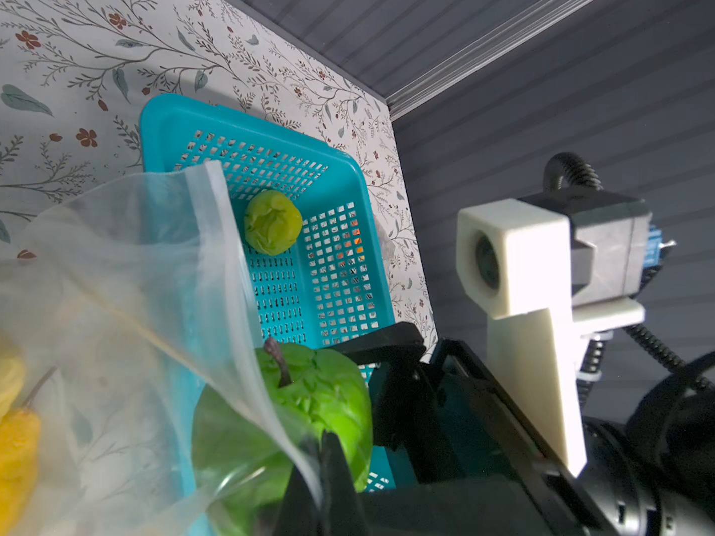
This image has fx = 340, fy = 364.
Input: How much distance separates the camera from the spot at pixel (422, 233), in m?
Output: Around 0.814 metres.
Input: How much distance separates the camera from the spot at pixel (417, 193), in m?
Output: Around 0.820 metres.
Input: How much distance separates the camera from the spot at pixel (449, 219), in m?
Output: Around 0.778 metres.
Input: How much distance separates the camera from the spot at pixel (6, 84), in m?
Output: Around 0.225 metres.
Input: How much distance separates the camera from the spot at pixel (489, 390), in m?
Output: Around 0.151 metres.
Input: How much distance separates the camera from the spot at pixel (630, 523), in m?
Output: Around 0.148 metres.
